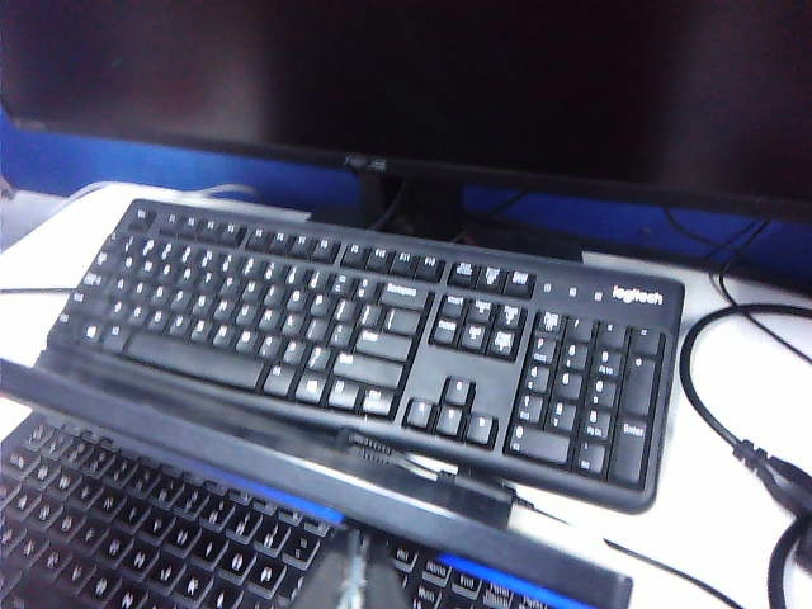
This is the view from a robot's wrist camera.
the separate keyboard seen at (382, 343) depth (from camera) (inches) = 15
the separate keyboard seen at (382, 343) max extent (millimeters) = 440
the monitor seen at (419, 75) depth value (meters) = 0.30
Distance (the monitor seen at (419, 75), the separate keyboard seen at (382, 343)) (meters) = 0.17
